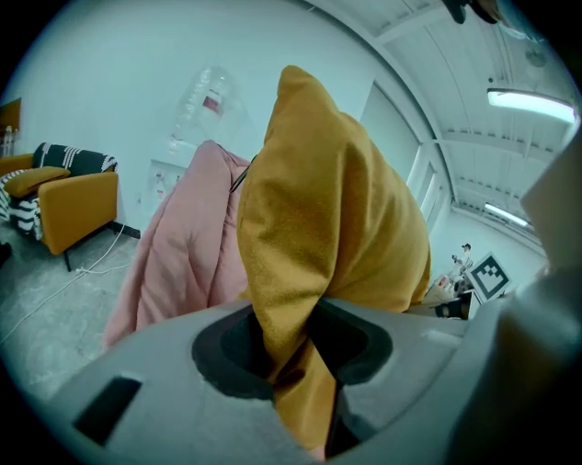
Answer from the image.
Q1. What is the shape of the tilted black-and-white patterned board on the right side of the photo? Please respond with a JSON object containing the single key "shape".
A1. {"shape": "square"}

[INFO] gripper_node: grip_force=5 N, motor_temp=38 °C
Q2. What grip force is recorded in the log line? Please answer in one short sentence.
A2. The recorded grip force is 5 N.

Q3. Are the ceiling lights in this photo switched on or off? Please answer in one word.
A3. On

Q4. How far is the spot at x=204, y=258 from where the picture was taken? Roughly is fine.
A4. About 0.29 m.

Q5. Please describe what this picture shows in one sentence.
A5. A gripper holds a mustard-yellow fabric item in front of a pink fabric-covered object, with a mustard-coloured armchair to the left in a room with pale walls and a grey floor.

Q6. How far back from the lens is the spot seen at x=186, y=250? Roughly is fine.
A6. About 0.24 m.

